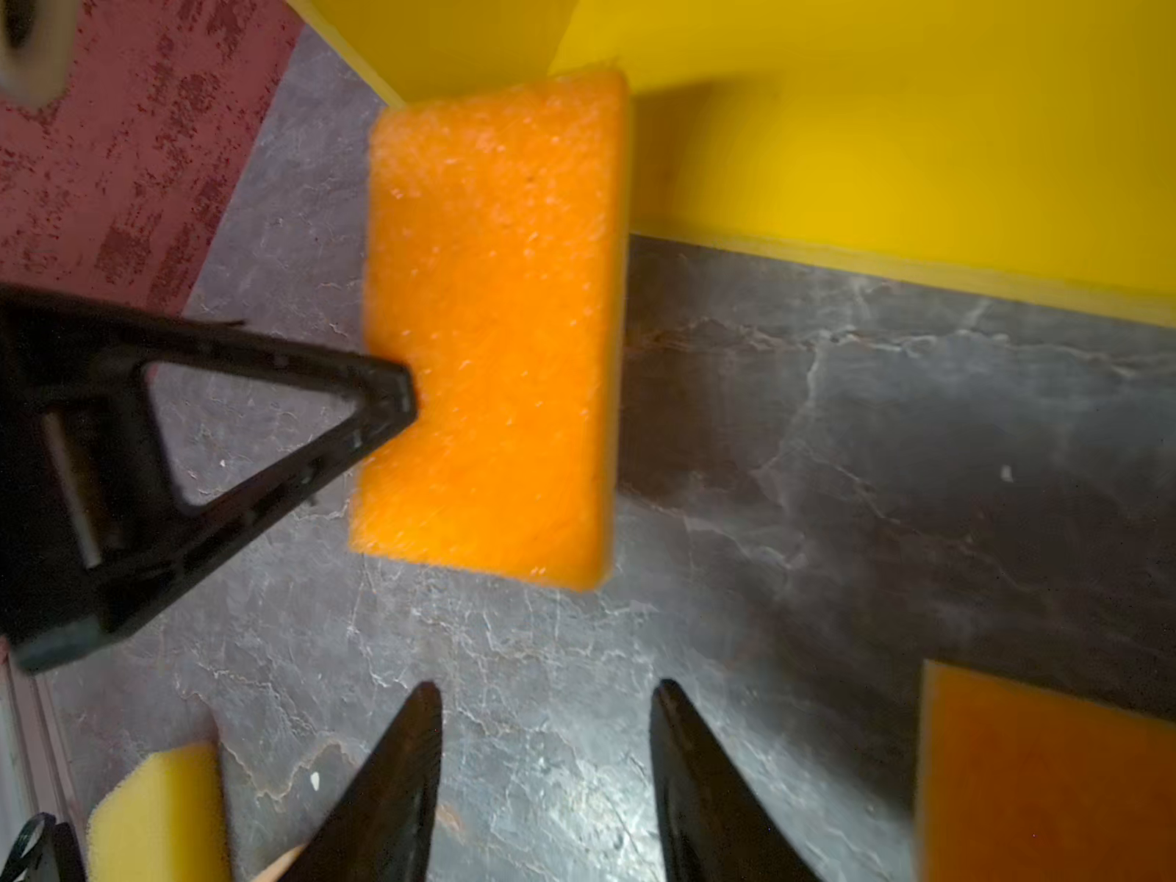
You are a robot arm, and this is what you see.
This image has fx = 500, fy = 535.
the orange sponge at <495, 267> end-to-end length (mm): 112
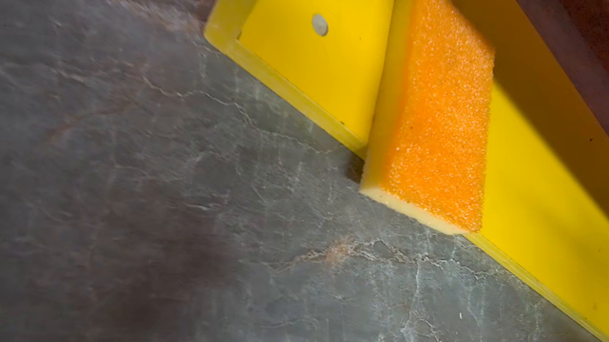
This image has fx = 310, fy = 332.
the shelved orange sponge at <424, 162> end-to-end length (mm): 118
